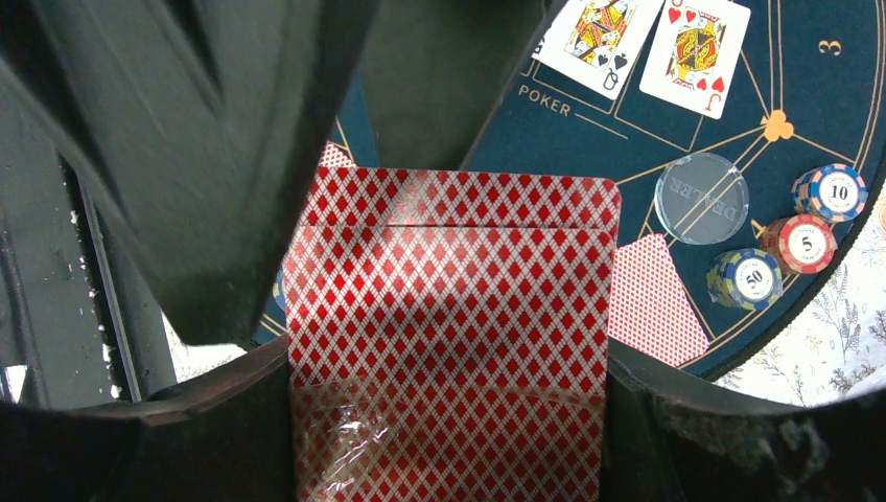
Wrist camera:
Let me know if the slanted card located at [702, 25] or the red-backed card located at [653, 321] is nearer to the fingertips. Tell me briefly.
the red-backed card
